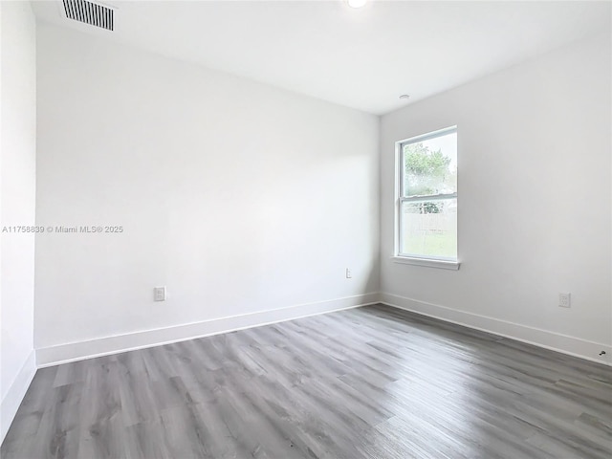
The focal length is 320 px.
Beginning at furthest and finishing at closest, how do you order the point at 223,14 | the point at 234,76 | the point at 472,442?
the point at 234,76
the point at 223,14
the point at 472,442

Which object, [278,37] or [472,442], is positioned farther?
[278,37]

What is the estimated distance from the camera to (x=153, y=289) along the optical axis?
2770 mm

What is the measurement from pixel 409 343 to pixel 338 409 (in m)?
1.25

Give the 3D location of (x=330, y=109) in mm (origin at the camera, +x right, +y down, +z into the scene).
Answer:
(296, -1457, 3885)

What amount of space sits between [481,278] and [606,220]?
1102mm

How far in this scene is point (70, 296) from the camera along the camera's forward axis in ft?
8.00

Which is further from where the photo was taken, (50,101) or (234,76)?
(234,76)

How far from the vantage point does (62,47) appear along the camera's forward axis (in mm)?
2418

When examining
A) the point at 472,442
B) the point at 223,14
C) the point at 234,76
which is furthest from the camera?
the point at 234,76

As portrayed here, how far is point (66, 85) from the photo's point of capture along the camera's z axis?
7.98ft

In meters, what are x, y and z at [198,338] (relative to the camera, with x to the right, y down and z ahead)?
(-0.99, 1.00, 2.94)

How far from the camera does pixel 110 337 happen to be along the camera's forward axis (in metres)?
2.57

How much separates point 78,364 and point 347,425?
2022 mm

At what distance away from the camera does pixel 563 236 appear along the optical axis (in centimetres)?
266

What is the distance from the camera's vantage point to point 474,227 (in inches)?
129

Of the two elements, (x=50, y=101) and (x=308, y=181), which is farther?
(x=308, y=181)

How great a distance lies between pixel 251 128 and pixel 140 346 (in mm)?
2270

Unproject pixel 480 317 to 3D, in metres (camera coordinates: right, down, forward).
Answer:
(1.75, 0.89, 3.22)

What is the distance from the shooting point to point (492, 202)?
123 inches

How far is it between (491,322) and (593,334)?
76cm

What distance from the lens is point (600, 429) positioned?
162cm

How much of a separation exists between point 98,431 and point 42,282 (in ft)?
4.34
